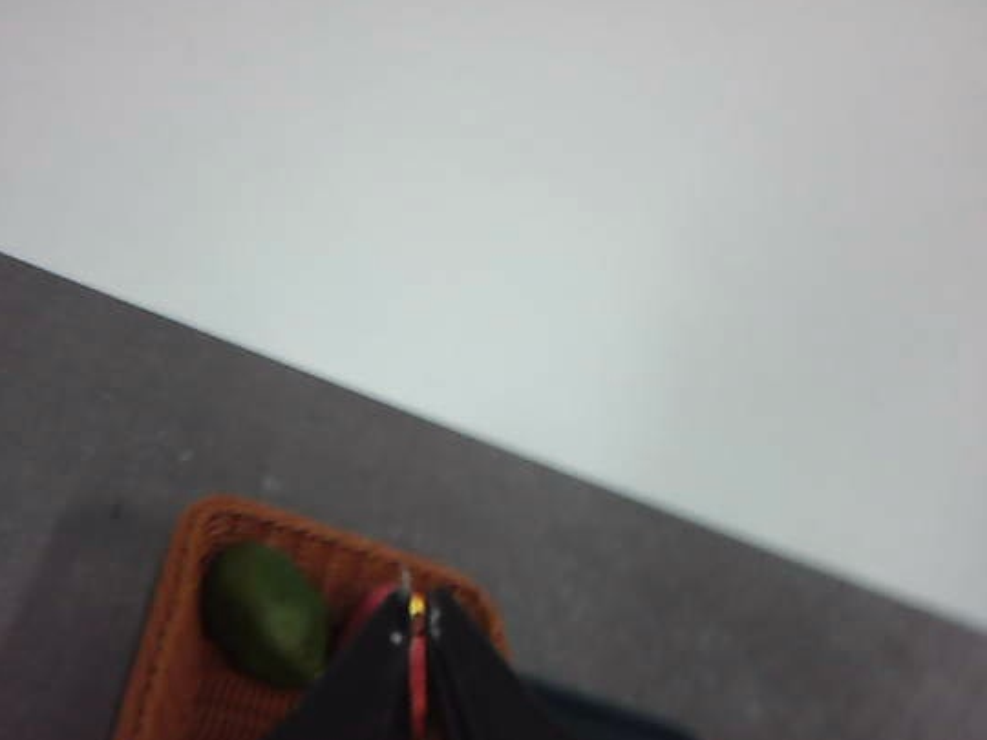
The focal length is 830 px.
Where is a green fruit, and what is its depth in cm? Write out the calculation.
Location: (265, 616)
Endpoints: (225, 651), (307, 581)
Span in pixels = √((307 − 225)² + (651 − 581)²) = 108 px
Actual span ≈ 5.5 cm
Distance from the camera = focal length × actual span ÷ span in pixels = 830 × 5.5 ÷ 108 = 42.3 cm
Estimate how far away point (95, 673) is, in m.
0.418
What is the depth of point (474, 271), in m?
0.757
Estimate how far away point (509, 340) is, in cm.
79.7
